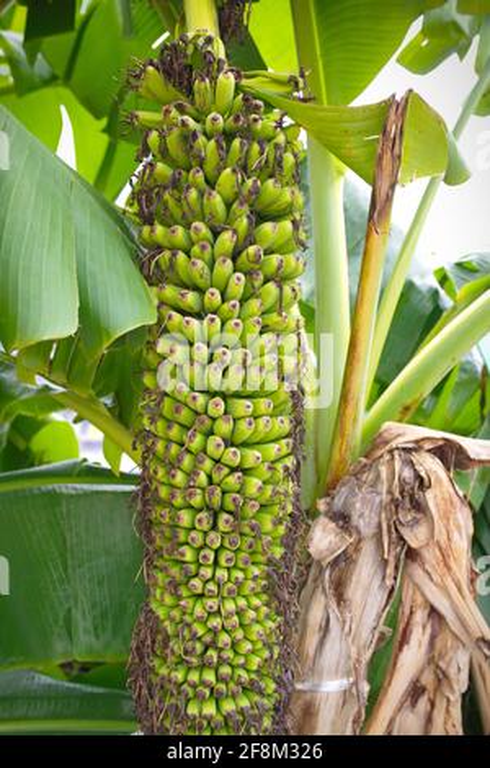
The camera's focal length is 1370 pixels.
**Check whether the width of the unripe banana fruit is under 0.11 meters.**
no

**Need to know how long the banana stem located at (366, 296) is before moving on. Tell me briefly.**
Looks like 0.72 meters.

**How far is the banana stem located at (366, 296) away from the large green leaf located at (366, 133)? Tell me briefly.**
Roughly 0.32 meters.

